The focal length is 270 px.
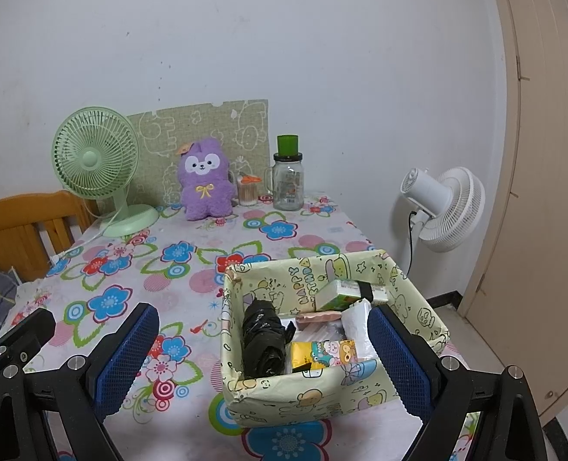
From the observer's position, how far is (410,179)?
2.414 ft

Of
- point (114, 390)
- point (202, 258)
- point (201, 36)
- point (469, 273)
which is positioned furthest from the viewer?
point (469, 273)

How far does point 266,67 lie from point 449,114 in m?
0.681

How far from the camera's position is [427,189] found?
2.294ft

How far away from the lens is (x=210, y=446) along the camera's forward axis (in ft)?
0.609

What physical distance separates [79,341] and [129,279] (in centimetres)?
15.8

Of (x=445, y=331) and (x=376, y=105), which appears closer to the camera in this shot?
(x=445, y=331)

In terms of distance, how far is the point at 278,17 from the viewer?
1.870 ft

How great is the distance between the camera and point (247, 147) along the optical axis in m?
0.728

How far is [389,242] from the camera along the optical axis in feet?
3.193

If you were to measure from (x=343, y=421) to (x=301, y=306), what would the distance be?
0.151 m

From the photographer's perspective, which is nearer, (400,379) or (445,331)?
(400,379)

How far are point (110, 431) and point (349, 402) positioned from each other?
0.813 ft

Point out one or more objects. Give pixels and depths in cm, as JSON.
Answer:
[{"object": "purple plush", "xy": [205, 180], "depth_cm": 62.5}, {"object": "fabric box", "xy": [334, 394], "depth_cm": 17.5}]

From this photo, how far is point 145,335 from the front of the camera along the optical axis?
3.48 inches

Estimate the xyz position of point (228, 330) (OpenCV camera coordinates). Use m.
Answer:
(-0.045, 0.084, 0.210)

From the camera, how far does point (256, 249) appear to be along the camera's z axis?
51.5cm

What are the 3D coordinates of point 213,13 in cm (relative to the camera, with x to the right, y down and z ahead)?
(-17.7, -59.7, 53.1)
